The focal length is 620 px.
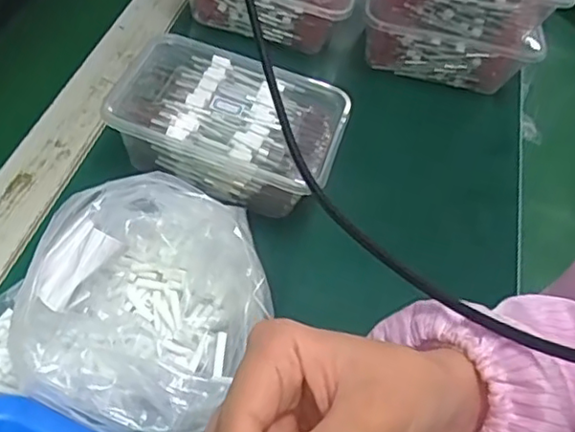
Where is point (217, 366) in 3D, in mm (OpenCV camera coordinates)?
(-41, 88, 365)

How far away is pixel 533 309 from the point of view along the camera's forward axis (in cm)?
37.0

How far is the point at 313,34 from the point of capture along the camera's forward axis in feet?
1.971

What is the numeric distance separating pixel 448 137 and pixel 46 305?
0.420 metres

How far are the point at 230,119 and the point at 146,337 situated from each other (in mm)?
172

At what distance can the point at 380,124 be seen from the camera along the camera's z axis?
615 mm

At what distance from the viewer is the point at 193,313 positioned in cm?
40.2

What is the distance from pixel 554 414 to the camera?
0.845 feet

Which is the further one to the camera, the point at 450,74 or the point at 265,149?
the point at 450,74

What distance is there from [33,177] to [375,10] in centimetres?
33.8

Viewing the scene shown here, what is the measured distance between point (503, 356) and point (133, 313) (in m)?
0.222

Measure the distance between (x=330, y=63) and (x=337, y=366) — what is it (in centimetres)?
44.5

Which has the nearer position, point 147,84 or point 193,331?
point 193,331

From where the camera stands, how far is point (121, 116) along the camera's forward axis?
436mm

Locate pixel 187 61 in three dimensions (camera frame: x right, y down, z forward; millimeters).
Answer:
(-80, -123, 486)

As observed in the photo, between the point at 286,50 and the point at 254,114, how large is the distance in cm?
16.8

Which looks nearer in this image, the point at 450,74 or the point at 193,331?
the point at 193,331

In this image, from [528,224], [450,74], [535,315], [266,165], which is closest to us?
[535,315]

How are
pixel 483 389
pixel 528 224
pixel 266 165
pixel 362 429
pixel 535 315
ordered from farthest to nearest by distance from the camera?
pixel 528 224 → pixel 266 165 → pixel 535 315 → pixel 483 389 → pixel 362 429

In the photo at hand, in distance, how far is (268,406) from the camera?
0.214 metres

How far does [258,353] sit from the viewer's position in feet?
0.759

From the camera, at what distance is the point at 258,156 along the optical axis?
0.443 m

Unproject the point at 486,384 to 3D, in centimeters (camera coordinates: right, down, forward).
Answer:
(8.3, 7.0, 27.0)
